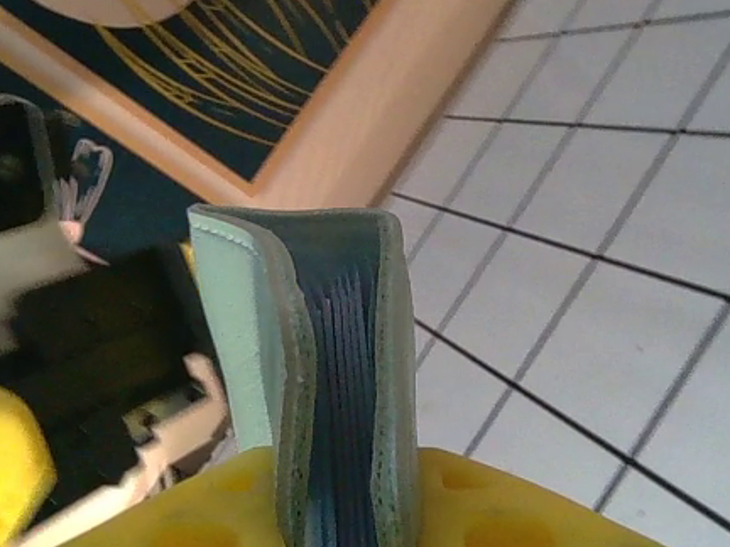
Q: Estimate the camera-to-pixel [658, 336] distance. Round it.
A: 38 cm
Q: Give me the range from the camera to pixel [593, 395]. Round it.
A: 39 cm
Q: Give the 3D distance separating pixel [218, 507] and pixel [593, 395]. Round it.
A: 35 cm
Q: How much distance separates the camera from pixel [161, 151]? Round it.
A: 69 cm
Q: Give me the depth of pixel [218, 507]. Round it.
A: 7 cm
